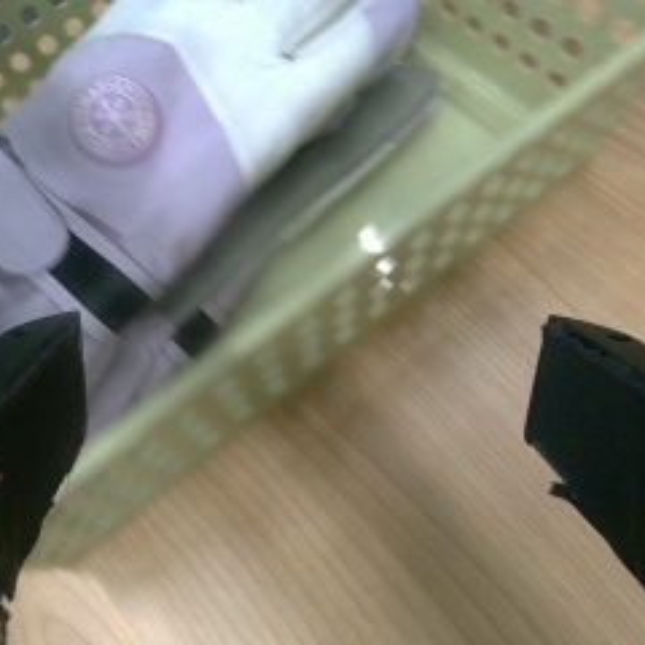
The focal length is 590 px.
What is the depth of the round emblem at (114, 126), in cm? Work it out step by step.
True size ≈ 2.9 cm
Edges: (114, 76), (114, 162)
Size in the image = 162 - 76 = 86 px
Depth = focal length · true size / size in the image = 590 · 2.9 / 86 = 19.9 cm
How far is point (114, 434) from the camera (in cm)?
14.0
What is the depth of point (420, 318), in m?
0.225
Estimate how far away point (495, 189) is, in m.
0.185
